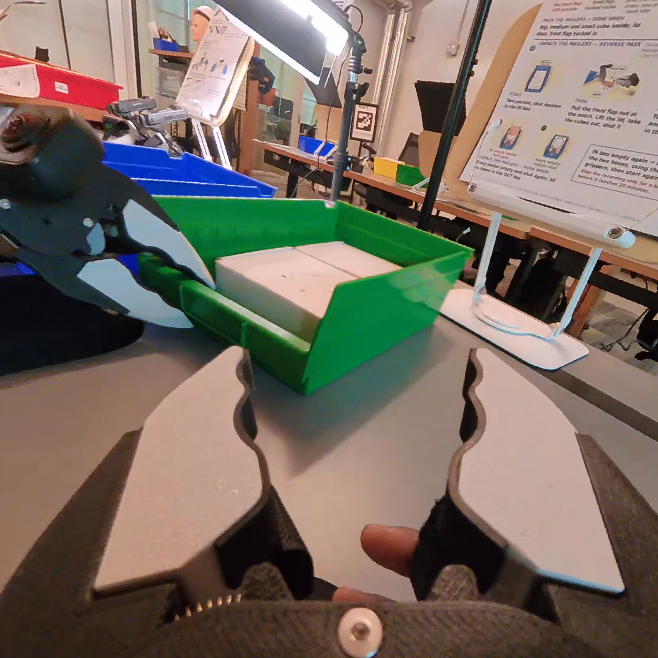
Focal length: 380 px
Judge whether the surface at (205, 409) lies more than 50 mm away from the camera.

yes

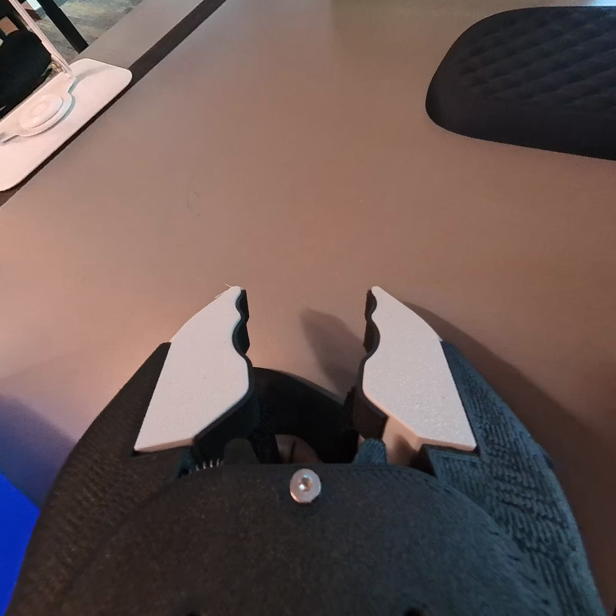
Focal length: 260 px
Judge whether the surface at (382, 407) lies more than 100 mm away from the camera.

no

